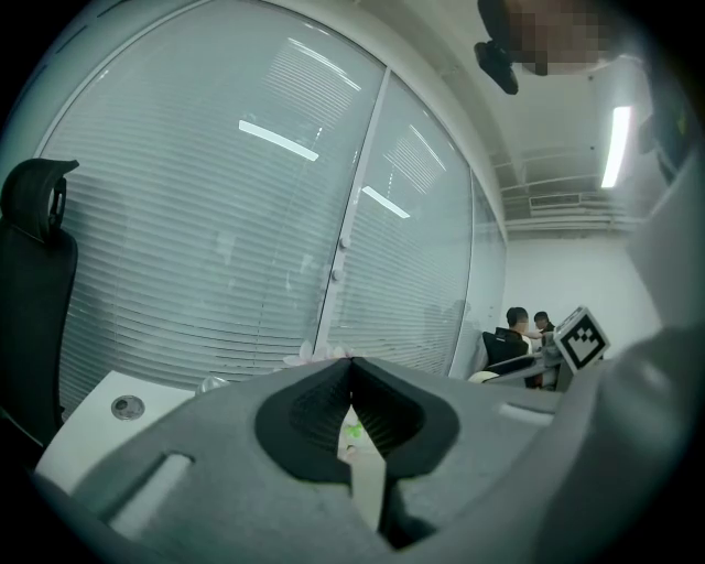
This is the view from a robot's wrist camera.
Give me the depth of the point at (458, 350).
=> approximately 43.8 in
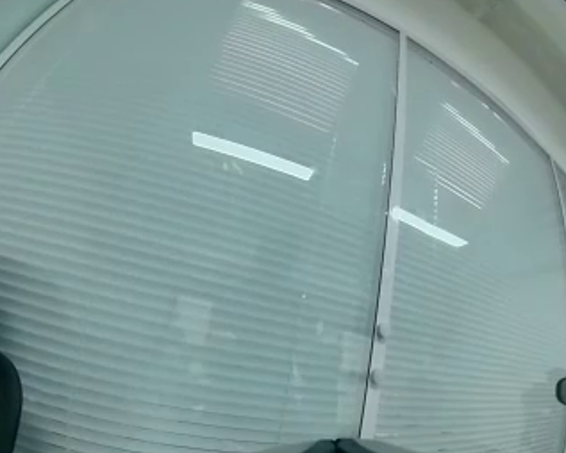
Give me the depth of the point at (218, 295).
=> approximately 18.3 in
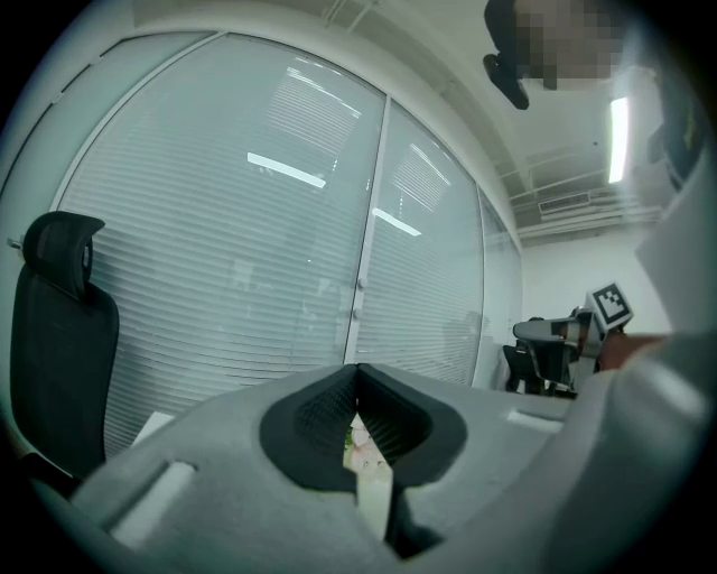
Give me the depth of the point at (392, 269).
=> approximately 24.5 in
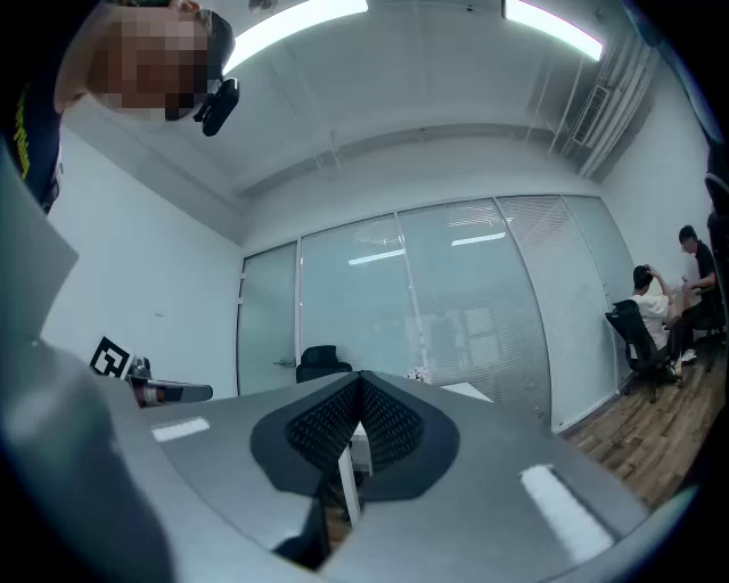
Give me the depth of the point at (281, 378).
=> approximately 57.7 in
